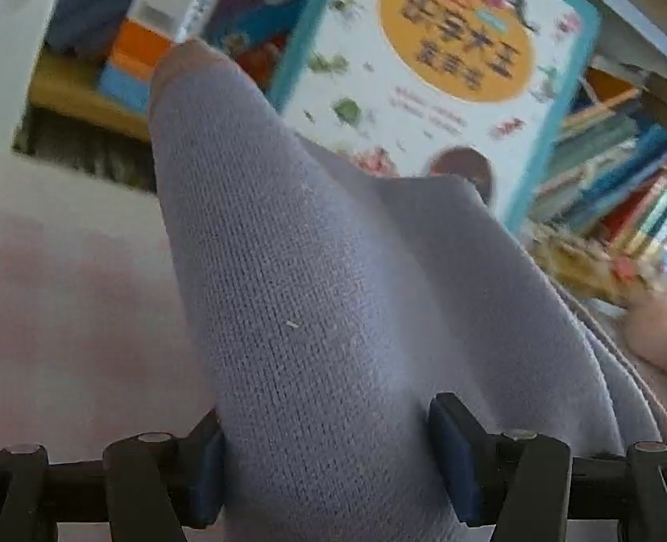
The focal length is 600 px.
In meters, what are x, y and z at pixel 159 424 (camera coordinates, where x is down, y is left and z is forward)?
(0.066, 0.075, 0.246)

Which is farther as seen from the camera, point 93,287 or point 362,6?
point 362,6

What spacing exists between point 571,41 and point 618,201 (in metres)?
0.249

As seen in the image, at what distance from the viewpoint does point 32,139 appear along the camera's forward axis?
15.30 inches

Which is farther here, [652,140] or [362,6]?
[652,140]

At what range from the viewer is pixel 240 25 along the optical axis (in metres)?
0.432

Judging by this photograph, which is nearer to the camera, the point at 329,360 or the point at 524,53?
the point at 329,360

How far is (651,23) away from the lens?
0.551 metres

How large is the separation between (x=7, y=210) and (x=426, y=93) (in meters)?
0.302

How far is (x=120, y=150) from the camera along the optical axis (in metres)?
0.445

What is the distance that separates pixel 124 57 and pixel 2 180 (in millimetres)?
117

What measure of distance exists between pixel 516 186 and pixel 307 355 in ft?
1.361

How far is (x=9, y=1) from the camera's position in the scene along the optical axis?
30.0 cm

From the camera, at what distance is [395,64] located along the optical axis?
418mm

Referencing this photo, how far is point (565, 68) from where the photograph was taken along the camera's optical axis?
1.552 ft

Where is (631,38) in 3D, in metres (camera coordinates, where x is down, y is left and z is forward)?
(-0.283, -0.363, 0.630)

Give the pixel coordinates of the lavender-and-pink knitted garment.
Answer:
[341, 320]

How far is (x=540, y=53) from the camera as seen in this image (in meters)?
0.459
